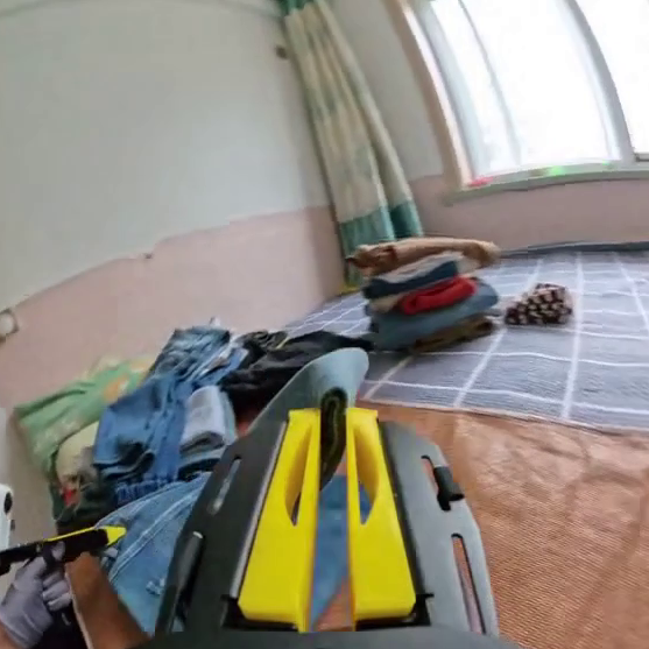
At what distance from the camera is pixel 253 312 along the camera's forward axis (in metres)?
2.570

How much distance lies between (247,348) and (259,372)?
0.521m

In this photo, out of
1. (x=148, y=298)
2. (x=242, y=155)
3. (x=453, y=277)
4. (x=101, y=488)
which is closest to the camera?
(x=101, y=488)

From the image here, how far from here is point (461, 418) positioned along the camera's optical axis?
772 millimetres

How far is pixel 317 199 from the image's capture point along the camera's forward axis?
3.204 meters

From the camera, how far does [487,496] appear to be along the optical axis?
1.675ft

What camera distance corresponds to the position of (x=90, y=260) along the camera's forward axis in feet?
5.593

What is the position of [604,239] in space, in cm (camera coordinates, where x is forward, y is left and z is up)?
(211.4, -223.4, 86.5)

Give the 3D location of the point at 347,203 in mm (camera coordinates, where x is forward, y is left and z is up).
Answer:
(3134, -209, 1175)

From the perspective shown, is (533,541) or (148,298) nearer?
(533,541)

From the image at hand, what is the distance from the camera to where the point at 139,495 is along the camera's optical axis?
2.292 ft

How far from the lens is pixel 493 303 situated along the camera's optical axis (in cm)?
122.4

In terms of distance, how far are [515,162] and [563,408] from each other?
3066 mm

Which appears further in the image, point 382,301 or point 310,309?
point 310,309

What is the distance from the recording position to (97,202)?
5.708 ft

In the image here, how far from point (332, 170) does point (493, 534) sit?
3298mm

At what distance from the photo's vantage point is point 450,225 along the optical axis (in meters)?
2.919

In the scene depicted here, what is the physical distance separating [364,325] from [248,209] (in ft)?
4.654

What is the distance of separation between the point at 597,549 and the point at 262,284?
260.2 cm

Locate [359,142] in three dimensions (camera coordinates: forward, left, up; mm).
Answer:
(2861, -289, 1688)

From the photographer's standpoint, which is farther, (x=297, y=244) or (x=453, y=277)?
(x=297, y=244)

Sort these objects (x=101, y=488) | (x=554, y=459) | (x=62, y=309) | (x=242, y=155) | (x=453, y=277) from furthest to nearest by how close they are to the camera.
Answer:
(x=242, y=155) → (x=62, y=309) → (x=453, y=277) → (x=101, y=488) → (x=554, y=459)

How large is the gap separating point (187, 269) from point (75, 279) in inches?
29.45
